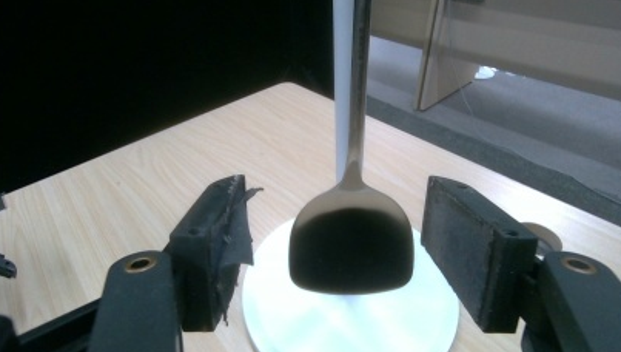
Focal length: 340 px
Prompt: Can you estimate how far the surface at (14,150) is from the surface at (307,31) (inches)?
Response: It comes to 43.3 in.

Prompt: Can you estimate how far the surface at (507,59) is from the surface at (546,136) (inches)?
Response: It comes to 19.7 in.

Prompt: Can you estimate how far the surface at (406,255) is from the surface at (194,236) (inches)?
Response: It comes to 6.6 in.

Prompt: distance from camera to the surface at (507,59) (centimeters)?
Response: It's about 151.5 cm away.

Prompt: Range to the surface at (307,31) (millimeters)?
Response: I'd estimate 1428 mm.

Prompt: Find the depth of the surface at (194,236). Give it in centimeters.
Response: Depth: 6.9 cm.

